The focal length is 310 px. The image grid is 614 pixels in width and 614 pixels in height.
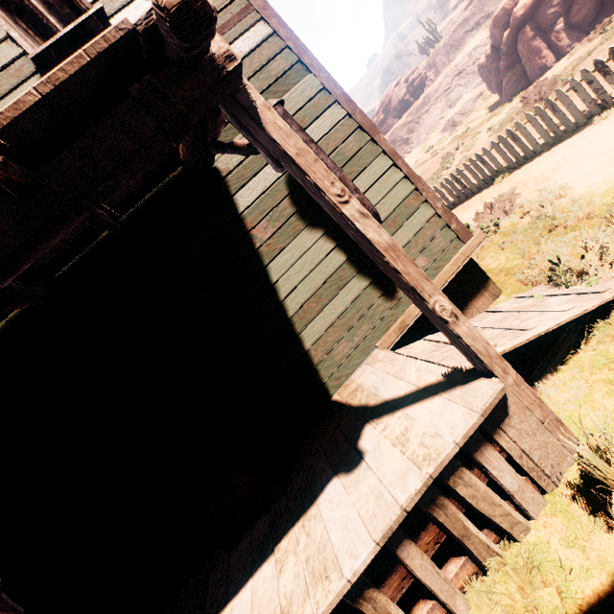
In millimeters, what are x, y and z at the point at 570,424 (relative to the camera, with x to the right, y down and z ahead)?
(2027, 905, 2363)

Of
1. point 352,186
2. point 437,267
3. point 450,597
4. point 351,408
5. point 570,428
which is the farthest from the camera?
point 437,267

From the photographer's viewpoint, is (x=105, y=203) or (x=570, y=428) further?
(x=105, y=203)

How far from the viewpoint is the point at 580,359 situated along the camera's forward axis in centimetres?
271

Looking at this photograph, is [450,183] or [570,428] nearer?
[570,428]

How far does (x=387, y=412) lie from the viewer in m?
2.69

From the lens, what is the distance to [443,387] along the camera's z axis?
2.39m

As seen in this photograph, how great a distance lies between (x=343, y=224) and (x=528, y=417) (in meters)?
1.83

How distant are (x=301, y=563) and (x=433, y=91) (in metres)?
51.6

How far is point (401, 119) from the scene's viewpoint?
43.6 metres

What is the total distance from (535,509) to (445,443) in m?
0.86

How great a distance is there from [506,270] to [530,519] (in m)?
3.70

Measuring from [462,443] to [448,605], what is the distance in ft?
3.46

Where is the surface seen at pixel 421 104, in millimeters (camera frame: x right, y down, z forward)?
(15381, -27222, 41188)

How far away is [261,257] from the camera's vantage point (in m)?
3.67

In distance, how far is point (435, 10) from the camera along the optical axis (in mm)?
69375

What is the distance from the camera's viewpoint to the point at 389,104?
45.4 metres

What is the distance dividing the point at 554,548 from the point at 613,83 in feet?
29.3

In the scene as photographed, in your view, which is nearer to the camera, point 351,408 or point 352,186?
point 351,408

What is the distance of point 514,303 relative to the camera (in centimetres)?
353

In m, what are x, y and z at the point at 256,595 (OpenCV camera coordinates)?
(-0.37, 2.09, 2.23)

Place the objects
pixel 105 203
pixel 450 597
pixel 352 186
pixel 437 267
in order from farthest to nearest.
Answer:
1. pixel 437 267
2. pixel 352 186
3. pixel 105 203
4. pixel 450 597

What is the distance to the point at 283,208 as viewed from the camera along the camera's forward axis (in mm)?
3738
